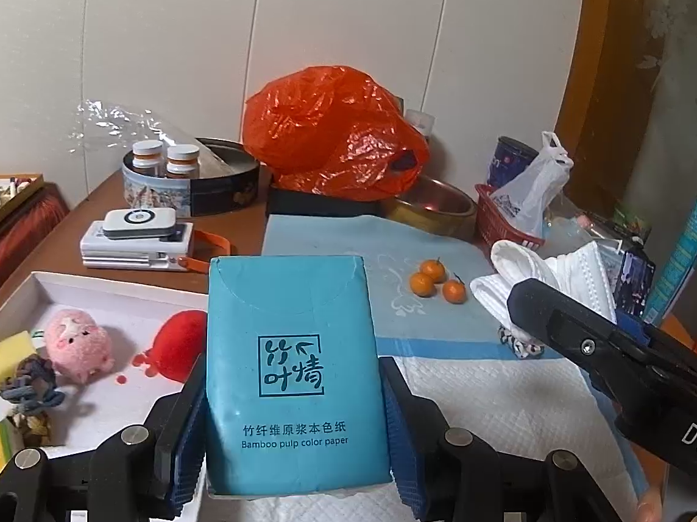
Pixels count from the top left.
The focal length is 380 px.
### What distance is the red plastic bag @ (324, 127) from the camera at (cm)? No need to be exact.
55 centimetres.

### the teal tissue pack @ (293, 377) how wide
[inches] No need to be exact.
2 inches.

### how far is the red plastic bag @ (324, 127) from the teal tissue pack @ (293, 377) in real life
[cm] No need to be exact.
53 centimetres.

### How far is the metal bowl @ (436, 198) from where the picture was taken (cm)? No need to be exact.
69 centimetres.

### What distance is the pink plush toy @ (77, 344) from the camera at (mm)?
293 millimetres.

